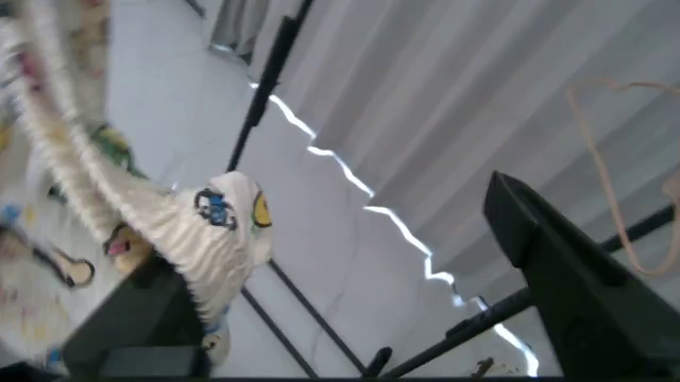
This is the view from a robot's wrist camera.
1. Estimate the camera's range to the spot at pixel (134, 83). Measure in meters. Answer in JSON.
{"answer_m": 1.43}
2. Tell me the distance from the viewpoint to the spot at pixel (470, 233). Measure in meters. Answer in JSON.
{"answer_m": 1.42}
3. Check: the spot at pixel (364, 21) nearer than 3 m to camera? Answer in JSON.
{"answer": true}
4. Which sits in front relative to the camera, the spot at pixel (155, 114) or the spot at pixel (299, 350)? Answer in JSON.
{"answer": "spot at pixel (299, 350)"}
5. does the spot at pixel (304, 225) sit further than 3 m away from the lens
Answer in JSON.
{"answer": false}
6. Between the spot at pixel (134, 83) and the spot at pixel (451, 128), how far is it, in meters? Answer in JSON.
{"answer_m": 1.32}
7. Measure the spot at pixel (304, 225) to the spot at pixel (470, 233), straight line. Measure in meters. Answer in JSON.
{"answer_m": 0.69}
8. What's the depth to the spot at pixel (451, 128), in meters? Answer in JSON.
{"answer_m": 1.35}
